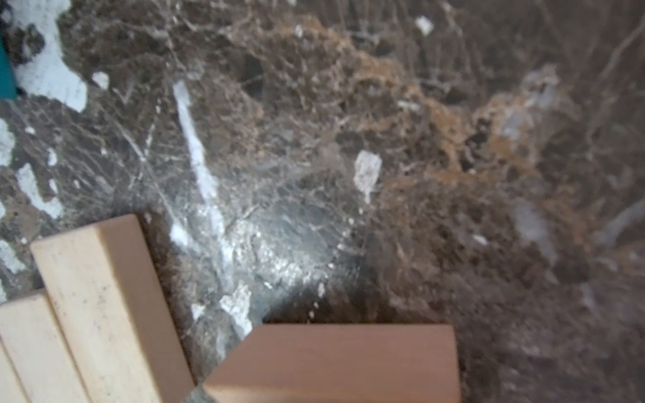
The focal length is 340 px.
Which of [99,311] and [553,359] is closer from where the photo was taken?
[553,359]

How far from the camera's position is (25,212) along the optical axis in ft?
0.420

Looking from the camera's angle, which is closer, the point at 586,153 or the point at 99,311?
the point at 586,153

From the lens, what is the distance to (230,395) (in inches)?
2.96

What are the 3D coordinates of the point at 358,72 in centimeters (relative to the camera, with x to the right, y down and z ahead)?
(0.9, -2.9, 8.4)

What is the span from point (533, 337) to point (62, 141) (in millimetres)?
150

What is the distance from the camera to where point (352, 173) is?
88 millimetres

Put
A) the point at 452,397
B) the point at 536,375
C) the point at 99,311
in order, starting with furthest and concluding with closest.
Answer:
the point at 99,311
the point at 536,375
the point at 452,397

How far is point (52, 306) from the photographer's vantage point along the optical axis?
11.3cm

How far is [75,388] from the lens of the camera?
4.55 inches

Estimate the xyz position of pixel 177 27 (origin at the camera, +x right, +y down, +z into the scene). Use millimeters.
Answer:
(-38, -43, 97)

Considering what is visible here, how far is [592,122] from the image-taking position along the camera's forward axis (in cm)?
7.0

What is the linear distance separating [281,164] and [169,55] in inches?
1.66

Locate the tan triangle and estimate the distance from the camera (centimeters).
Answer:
(336, 385), 7.0 centimeters

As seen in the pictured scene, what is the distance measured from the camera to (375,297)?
9.2 centimetres

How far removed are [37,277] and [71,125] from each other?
0.195 feet

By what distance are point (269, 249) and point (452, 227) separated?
5.2cm

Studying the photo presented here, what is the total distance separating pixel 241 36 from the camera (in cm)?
9.2
